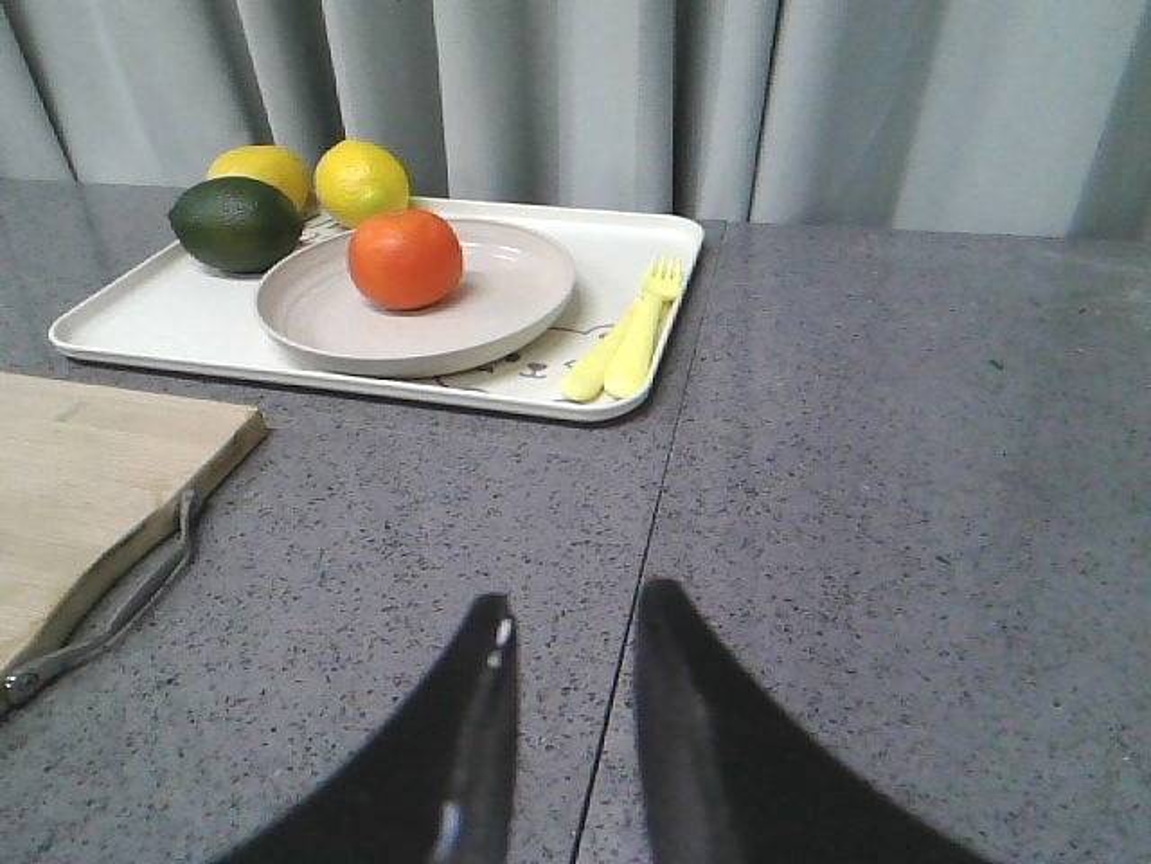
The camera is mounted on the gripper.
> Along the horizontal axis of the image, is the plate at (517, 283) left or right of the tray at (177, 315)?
right
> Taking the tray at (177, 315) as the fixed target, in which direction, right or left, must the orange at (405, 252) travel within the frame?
left
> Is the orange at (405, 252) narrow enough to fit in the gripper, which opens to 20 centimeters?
yes
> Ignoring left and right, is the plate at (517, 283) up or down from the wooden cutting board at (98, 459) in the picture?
up
